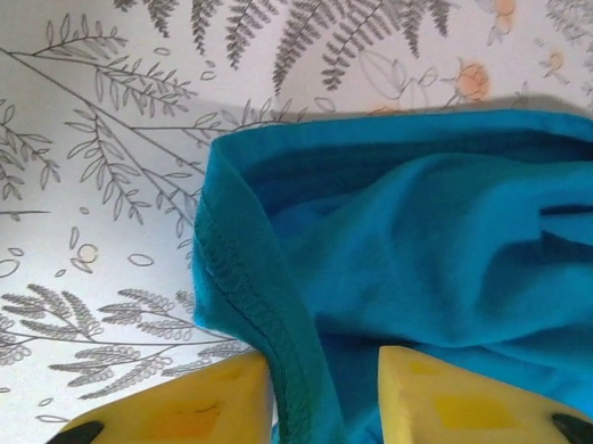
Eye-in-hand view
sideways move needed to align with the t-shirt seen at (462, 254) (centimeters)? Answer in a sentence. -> To be in line with the t-shirt seen at (462, 254), the fingertips should slide 5.2 cm right.
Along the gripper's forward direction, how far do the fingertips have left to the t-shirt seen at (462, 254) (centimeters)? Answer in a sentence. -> In the pointing direction, the distance still to close between the jaws and the t-shirt seen at (462, 254) is 7.2 cm.
